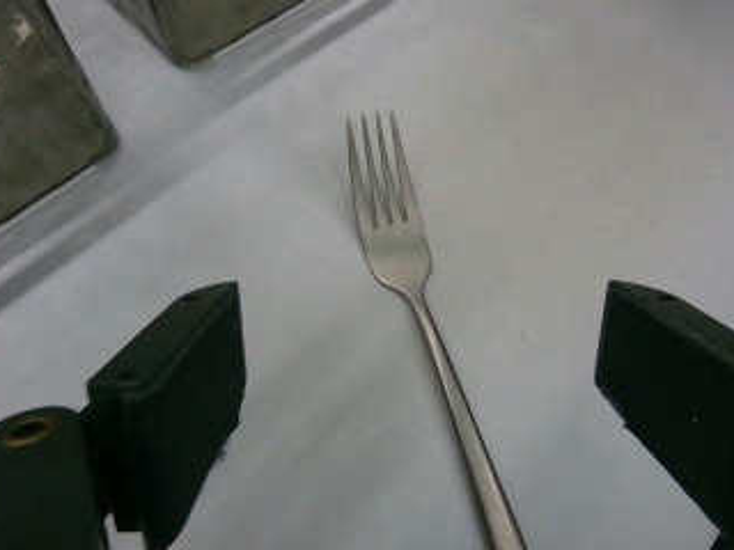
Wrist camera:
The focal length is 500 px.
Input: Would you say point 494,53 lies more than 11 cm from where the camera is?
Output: yes
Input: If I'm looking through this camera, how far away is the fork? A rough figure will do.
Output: approximately 18 cm
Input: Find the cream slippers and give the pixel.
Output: not in this picture
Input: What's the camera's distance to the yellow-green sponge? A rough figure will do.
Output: yellow-green sponge not found
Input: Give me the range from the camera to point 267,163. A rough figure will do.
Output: approximately 19 cm
